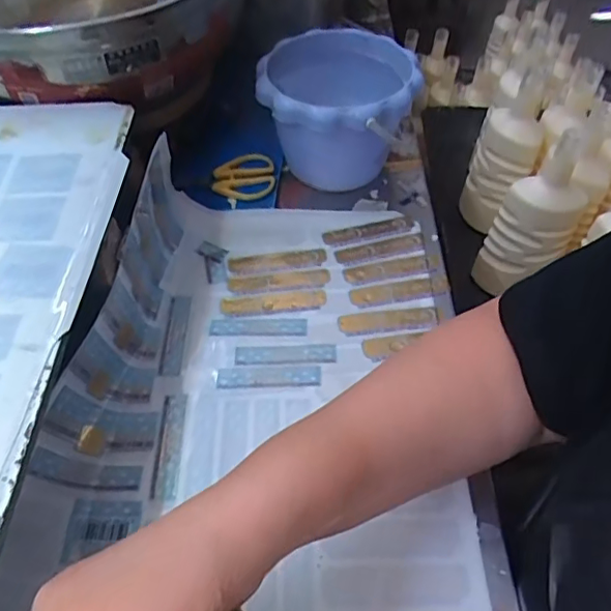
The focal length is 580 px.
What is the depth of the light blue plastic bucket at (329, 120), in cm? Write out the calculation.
Opposite edges: (255, 86), (423, 86)
Actual span ≈ 16.1 cm
Span in the image = 423 - 255 = 168 px
Depth = focal length × actual span / span in the image = 580 × 16.1 / 168 = 55.6 cm
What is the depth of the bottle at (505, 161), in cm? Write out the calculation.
Opposite edges: (537, 70), (477, 231)
Actual span ≈ 24.0 cm
Span in the image = √((537 - 477)² + (231 - 70)²) = 172 px
Depth = focal length × actual span / span in the image = 580 × 24.0 / 172 = 80.9 cm
